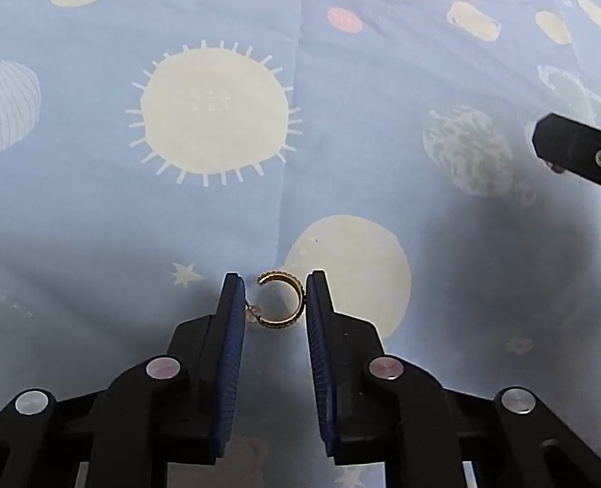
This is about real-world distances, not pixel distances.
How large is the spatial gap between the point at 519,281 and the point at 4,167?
0.218m

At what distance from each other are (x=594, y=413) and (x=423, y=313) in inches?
4.55

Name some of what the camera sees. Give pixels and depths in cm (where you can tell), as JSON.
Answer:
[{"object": "bed sheet", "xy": [3, 208], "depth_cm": 13.2}, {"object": "gold hoop earring", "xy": [278, 301]}]

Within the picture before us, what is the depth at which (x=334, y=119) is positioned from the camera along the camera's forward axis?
0.587ft

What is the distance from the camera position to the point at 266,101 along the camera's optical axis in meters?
0.173

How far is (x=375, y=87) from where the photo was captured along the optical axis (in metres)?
0.190

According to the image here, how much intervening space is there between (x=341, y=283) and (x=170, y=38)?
127 mm

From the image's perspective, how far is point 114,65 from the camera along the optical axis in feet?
0.526

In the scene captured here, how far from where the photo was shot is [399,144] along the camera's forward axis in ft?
0.604

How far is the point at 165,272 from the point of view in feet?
0.469

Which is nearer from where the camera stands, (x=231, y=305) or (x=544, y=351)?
(x=231, y=305)

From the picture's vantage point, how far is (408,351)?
0.157 meters

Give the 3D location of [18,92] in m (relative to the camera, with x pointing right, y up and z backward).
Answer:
(-0.117, 0.059, -0.145)

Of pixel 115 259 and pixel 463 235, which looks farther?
pixel 463 235

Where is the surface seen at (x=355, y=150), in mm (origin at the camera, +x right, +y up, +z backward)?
(23, 38, -177)

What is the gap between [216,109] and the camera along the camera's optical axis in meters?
0.166

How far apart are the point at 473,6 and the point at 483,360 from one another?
0.699 feet

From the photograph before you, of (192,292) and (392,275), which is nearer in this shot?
(192,292)
